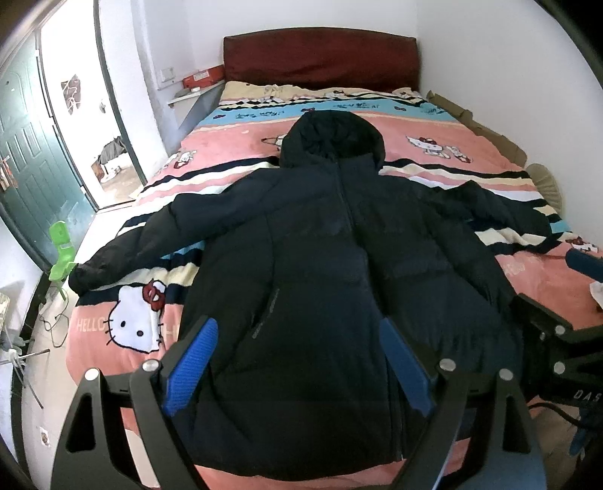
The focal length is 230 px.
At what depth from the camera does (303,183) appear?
1.615 ft

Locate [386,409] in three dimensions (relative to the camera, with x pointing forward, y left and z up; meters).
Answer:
(0.178, -0.083, -0.151)

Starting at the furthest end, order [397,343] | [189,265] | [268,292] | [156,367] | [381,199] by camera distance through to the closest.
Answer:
[381,199]
[189,265]
[268,292]
[397,343]
[156,367]

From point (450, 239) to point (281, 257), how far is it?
300 mm

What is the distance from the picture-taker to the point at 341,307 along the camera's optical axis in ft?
0.892

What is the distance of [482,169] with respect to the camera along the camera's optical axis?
0.637 m

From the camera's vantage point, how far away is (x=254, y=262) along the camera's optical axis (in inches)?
13.57

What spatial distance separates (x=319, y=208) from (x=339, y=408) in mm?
360

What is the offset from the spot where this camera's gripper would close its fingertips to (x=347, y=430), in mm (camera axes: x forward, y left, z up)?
(35, -44, -128)

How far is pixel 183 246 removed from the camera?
403 millimetres

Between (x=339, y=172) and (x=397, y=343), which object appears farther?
(x=339, y=172)

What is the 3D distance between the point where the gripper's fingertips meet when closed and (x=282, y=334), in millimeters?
132

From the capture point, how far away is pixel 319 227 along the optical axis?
0.408 meters

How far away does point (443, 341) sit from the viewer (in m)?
0.215

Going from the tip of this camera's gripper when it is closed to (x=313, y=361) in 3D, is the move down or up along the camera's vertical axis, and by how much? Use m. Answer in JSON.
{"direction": "down", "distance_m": 0.076}

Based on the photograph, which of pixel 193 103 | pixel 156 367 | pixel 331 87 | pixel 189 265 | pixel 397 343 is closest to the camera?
pixel 156 367

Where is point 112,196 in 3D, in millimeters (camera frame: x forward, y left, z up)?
(1652, 1838, 563)

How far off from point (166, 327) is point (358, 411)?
30.4 centimetres

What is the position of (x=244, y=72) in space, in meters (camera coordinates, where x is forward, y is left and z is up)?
(1.266, 0.405, 1.317)

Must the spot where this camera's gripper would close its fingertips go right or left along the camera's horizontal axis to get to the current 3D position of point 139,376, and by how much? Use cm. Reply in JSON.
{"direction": "left", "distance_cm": 5.5}

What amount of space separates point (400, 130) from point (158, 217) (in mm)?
991

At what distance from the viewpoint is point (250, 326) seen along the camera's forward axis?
26.5 centimetres

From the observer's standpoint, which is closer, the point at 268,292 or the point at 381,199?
the point at 268,292

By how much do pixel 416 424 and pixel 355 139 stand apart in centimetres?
70.0

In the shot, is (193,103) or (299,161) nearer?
(299,161)

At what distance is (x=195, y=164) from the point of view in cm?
69.4

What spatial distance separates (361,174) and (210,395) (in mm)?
535
